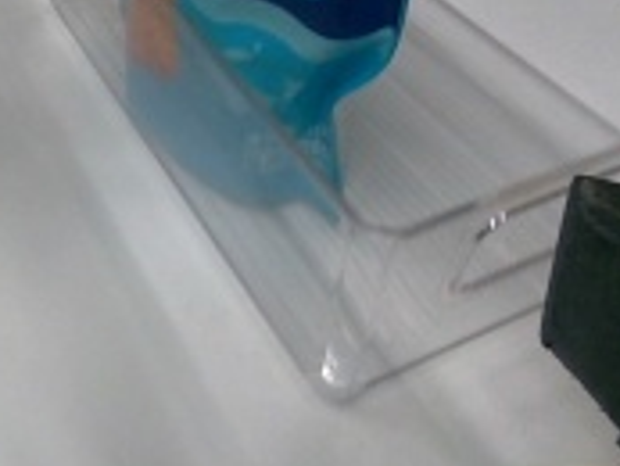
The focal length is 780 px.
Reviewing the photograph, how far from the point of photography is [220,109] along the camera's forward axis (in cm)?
23.5

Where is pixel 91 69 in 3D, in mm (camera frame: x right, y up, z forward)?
(-99, 74, 339)

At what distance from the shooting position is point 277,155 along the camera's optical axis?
21.2cm

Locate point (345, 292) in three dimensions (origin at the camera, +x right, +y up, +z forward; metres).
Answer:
(0.008, -0.015, 0.207)

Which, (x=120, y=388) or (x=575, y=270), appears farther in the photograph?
(x=120, y=388)

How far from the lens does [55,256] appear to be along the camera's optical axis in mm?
266

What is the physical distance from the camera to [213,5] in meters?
0.237

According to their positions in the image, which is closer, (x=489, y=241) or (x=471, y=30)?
(x=489, y=241)

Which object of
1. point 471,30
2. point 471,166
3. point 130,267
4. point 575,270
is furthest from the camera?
point 471,30

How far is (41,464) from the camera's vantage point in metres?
0.216

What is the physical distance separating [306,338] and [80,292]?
0.253 feet

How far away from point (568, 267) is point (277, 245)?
0.149m

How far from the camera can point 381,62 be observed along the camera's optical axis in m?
0.232

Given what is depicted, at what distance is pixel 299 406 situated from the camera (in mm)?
242

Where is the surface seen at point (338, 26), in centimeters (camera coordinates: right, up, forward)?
(0.8, 5.8, 22.2)

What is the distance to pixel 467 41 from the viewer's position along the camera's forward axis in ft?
1.284

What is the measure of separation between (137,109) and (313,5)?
0.110 metres

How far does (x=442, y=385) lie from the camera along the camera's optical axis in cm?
25.5

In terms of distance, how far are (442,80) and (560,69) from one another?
5.8cm

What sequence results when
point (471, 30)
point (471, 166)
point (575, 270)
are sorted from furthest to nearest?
point (471, 30)
point (471, 166)
point (575, 270)

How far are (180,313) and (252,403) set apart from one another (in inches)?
1.55

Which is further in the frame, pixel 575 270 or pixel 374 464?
pixel 374 464

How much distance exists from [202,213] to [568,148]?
0.522ft
